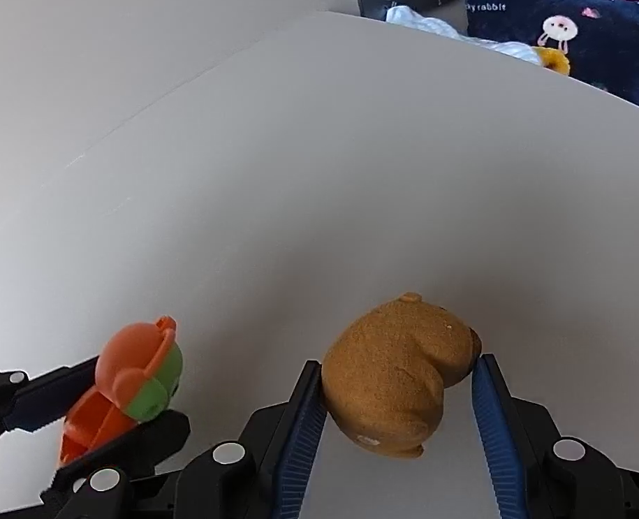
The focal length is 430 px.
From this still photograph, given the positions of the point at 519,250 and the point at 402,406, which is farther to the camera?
the point at 519,250

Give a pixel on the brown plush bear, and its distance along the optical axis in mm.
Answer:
[399, 373], 100 mm

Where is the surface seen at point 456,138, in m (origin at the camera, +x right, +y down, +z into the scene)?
(0.078, -0.071, 0.234)

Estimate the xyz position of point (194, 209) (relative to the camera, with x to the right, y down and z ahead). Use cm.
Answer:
(-7.8, -3.0, 25.9)

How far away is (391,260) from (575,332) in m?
0.087

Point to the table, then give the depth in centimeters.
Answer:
(470, 214), 19.6 centimeters

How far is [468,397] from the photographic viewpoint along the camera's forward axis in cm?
14.3

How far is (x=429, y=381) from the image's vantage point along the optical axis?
9.9 centimetres

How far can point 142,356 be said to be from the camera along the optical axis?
13.4 cm

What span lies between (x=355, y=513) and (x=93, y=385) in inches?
4.39

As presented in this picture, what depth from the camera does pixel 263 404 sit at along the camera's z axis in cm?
16.6

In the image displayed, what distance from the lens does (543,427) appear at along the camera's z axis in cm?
7.9

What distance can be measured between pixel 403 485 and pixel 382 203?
0.136 metres

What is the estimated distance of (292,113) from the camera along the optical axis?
0.983 ft

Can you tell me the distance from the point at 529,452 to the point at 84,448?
0.476 ft

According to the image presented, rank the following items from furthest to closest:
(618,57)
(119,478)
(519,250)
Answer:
(618,57) → (519,250) → (119,478)

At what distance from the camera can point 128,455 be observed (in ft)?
0.385

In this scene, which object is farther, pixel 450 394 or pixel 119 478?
pixel 450 394

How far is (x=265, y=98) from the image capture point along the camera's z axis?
1.075 feet
